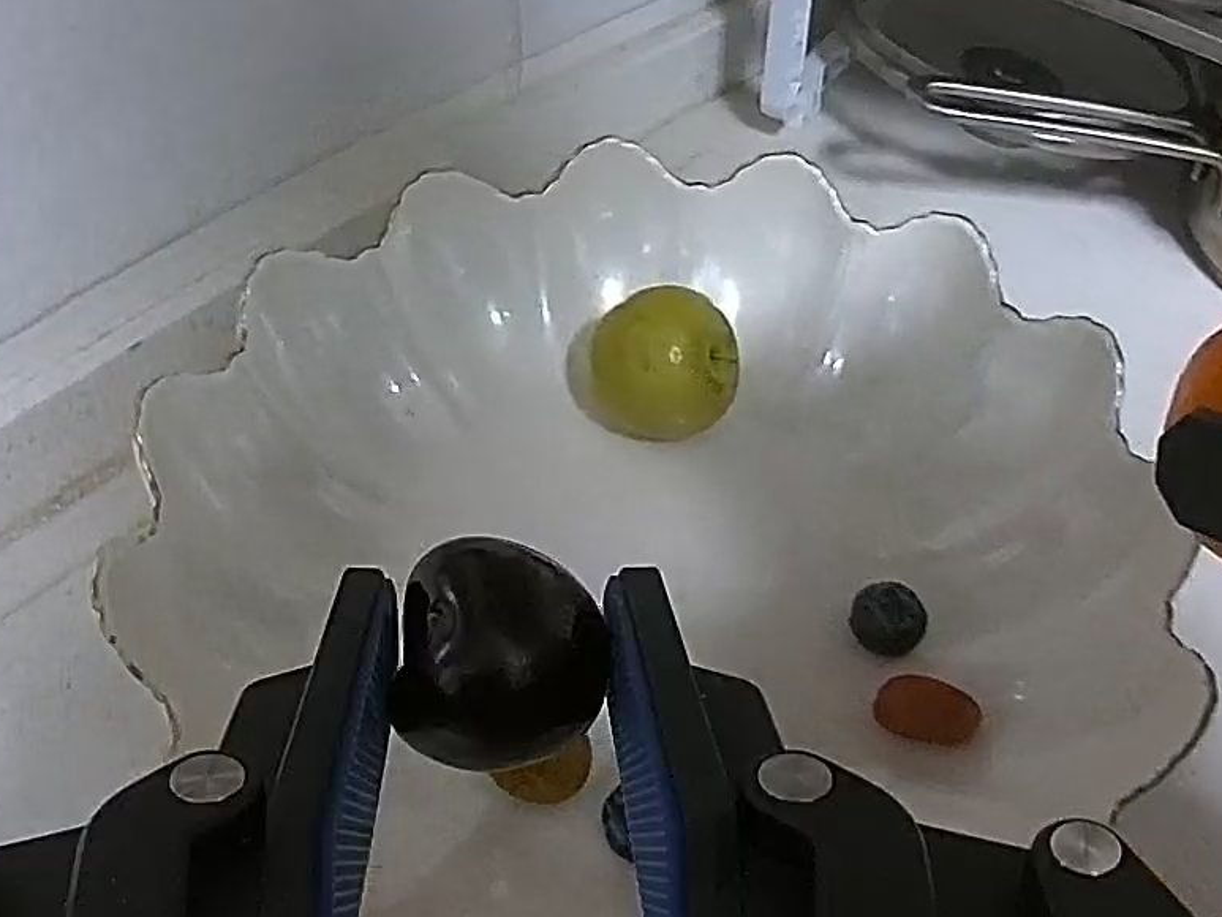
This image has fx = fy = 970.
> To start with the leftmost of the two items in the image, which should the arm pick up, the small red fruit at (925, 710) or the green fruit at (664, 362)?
the green fruit
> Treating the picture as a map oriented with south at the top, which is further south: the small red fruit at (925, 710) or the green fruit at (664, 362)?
the green fruit
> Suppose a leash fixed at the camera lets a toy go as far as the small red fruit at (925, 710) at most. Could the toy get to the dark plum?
yes
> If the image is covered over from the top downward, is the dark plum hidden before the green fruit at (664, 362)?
no
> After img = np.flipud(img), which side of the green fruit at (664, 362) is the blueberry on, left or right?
right
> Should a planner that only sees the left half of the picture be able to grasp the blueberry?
no
